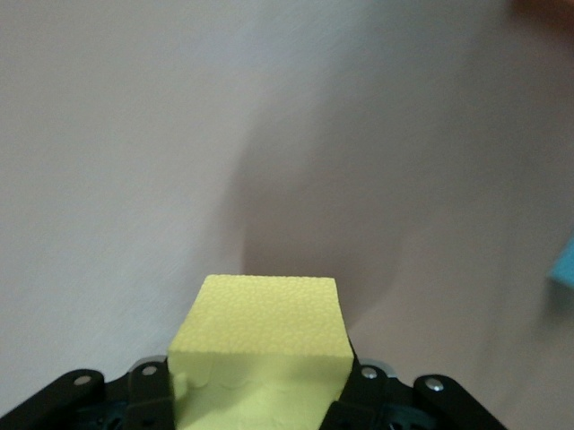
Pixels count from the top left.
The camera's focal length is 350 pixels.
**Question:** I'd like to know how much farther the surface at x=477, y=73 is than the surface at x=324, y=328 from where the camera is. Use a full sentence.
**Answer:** The depth offset of the surface at x=477, y=73 relative to the surface at x=324, y=328 is 2.0 in.

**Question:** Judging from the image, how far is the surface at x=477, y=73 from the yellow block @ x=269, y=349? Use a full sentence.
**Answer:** The straight-line distance between the surface at x=477, y=73 and the yellow block @ x=269, y=349 is 6.8 in.

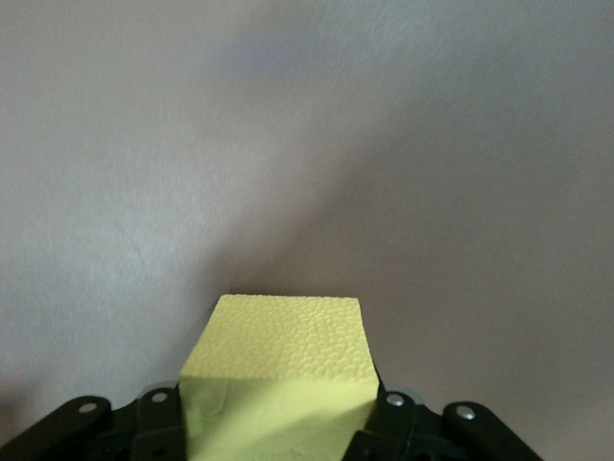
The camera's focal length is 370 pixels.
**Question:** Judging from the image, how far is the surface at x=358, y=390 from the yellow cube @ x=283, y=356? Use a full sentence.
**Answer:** The straight-line distance between the surface at x=358, y=390 and the yellow cube @ x=283, y=356 is 1.0 in.

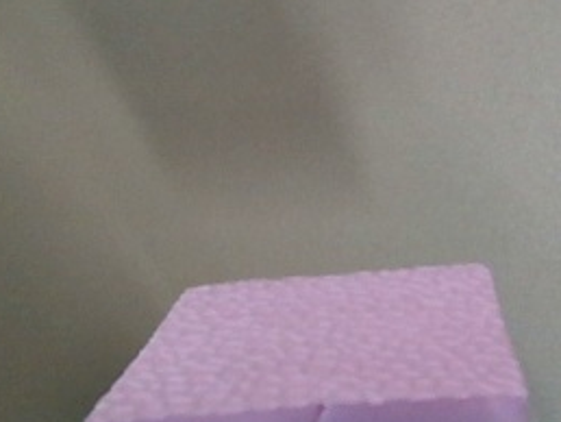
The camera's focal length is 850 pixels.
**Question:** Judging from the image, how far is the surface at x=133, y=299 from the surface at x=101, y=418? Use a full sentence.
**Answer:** The straight-line distance between the surface at x=133, y=299 and the surface at x=101, y=418 is 8.6 in.

